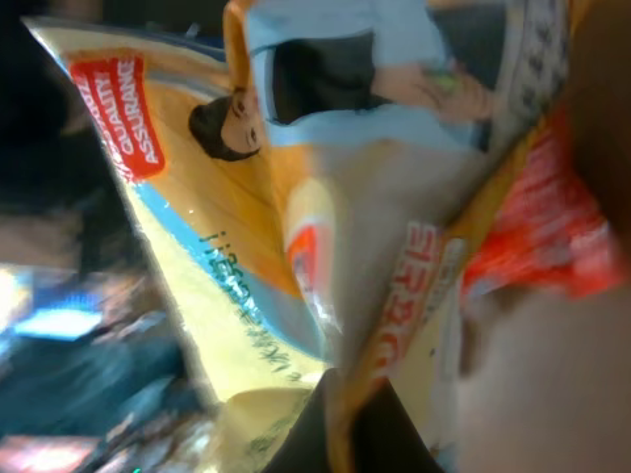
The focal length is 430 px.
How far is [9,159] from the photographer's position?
23.3 centimetres

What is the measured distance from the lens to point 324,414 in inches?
2.76

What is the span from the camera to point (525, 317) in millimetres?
289

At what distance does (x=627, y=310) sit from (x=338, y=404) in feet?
0.76

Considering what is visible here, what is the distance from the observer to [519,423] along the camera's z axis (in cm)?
28.6

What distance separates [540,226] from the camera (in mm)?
247

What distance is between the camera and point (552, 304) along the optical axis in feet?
0.89

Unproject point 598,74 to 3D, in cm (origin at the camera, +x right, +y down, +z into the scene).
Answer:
(17.9, -10.3, 25.3)

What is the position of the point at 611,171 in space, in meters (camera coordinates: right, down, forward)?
(0.178, -0.039, 0.241)

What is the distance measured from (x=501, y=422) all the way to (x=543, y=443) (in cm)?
3.5

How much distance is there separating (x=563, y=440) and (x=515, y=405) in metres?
0.04

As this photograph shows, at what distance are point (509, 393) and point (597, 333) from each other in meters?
0.08

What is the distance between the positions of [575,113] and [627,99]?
33 mm

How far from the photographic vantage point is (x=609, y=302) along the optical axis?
237mm

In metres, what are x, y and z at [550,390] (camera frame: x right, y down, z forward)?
(0.154, 0.102, 0.267)

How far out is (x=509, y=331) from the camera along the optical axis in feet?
0.98

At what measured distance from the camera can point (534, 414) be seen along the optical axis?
0.28m
